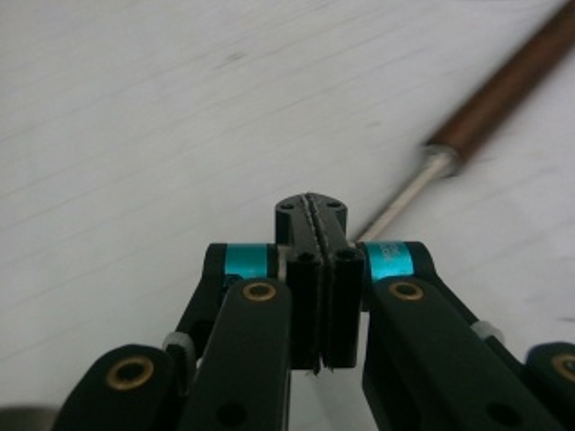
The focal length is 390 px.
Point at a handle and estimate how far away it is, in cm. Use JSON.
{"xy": [516, 80], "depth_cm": 14.8}
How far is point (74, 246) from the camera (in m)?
0.16
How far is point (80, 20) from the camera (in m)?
0.25
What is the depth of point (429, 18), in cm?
18.5
